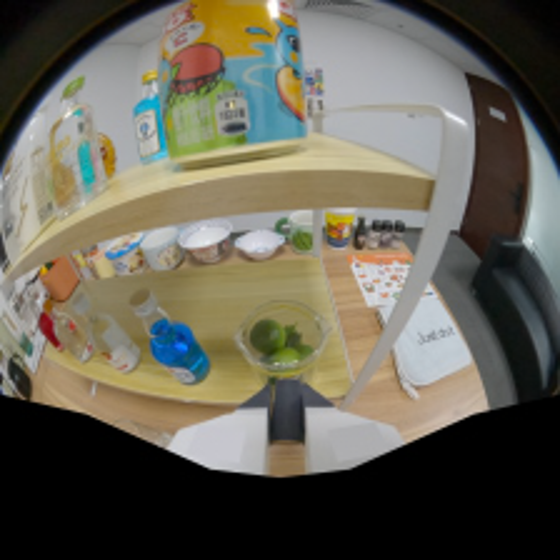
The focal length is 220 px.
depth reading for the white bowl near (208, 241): 0.56 m
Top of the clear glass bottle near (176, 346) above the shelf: 0.10 m
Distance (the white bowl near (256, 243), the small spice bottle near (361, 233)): 0.29 m
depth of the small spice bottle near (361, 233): 0.56 m
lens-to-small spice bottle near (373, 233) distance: 0.56 m
